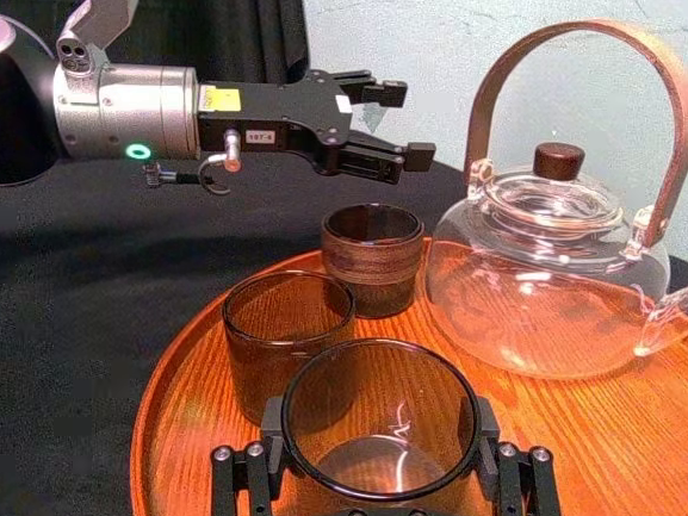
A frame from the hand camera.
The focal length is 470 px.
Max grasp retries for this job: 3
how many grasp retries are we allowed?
3 retries

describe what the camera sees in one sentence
A gripper holds a dark-tinted clear cup over a round wooden tray with two more cups and a clear teapot, while another robot arm with an open gripper reaches in from the left.

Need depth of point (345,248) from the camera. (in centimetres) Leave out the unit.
30.9

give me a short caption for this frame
Robot grippers at a tea set

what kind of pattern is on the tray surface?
It has a streaky wood grain.

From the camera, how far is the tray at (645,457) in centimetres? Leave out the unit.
22.2

